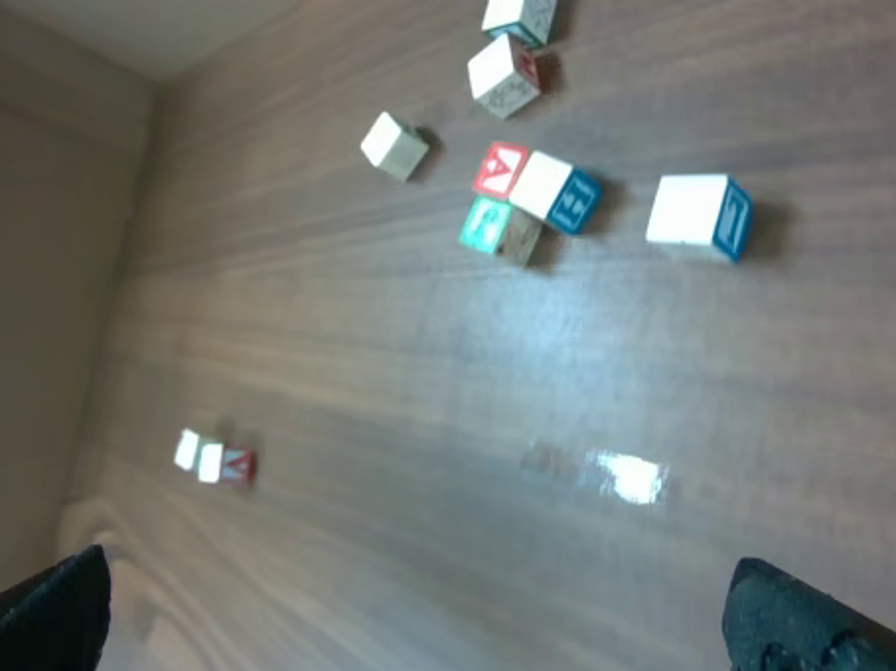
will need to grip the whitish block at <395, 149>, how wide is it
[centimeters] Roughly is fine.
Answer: around 4 cm
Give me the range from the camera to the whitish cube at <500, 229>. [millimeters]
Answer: around 351 mm
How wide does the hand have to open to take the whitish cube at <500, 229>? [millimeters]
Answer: around 27 mm
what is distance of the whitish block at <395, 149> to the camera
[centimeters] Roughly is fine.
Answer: around 44 cm
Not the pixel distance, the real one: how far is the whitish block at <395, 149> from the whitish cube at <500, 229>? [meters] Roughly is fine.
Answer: around 0.13 m
